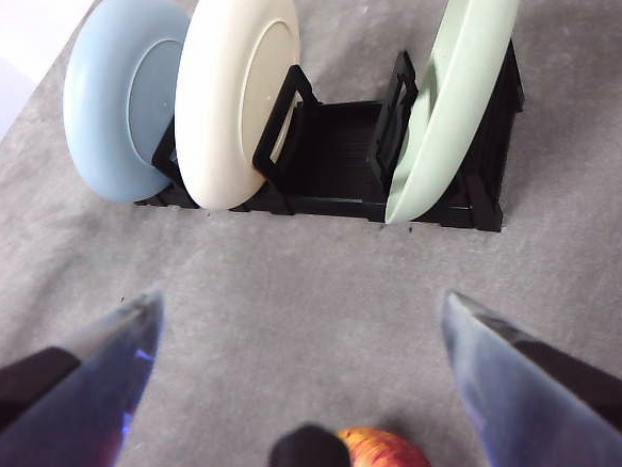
For the next grasp on the blue plate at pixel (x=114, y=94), shift left or shift right? Answer: left
For the next grasp on the rack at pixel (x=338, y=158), shift left or shift right? Answer: right
For the next grasp on the apple, shift left or shift right? Answer: right
how about the apple, up or down from the gripper's centerline in the gripper cam? Answer: down
Determine the axial distance between the fingertips and the apple. Use meters. Answer: about 0.072 m
Let me know the depth of the rack. Use meters. Answer: about 0.440 m
